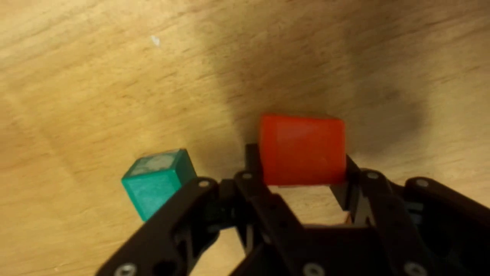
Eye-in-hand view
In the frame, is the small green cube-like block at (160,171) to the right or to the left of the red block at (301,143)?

Left

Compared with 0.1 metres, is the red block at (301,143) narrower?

Yes

